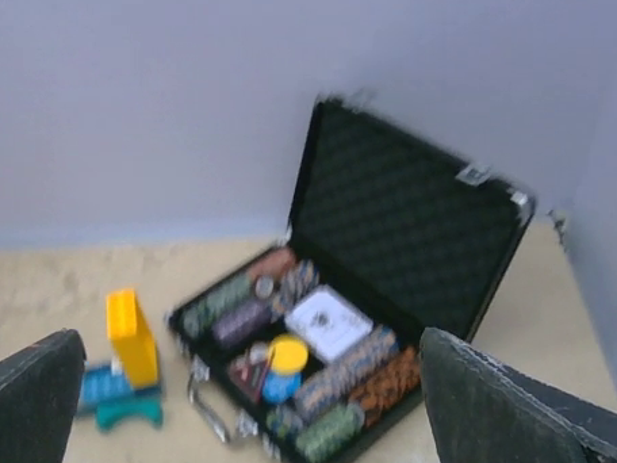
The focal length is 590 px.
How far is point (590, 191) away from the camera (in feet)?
2.65

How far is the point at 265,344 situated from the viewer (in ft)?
2.38

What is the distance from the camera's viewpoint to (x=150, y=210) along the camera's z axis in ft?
2.94

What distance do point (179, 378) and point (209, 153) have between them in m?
0.31

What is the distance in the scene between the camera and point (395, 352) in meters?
0.68

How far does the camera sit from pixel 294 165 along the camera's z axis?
0.84 metres

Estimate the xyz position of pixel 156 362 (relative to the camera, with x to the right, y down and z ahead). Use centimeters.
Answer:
(-17.8, 15.3, 66.5)

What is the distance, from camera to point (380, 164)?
27.05 inches

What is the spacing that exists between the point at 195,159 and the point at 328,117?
0.22 m

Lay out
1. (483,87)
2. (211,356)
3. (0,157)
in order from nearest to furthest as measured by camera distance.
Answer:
(211,356), (483,87), (0,157)

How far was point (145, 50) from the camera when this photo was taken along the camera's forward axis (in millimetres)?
730

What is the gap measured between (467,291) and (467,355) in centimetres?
53.6

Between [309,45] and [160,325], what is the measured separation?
0.41 m

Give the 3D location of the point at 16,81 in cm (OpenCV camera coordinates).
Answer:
(-38.8, -19.9, 75.9)

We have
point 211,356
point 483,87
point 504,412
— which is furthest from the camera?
point 483,87

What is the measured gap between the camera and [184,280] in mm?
842

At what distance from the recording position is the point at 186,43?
725mm

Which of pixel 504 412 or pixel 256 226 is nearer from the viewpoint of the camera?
pixel 504 412

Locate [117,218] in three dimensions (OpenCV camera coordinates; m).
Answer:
(-0.303, -0.020, 0.907)

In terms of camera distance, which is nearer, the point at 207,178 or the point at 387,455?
the point at 387,455

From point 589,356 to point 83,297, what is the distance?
0.67 meters

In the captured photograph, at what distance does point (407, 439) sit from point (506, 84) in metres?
0.44
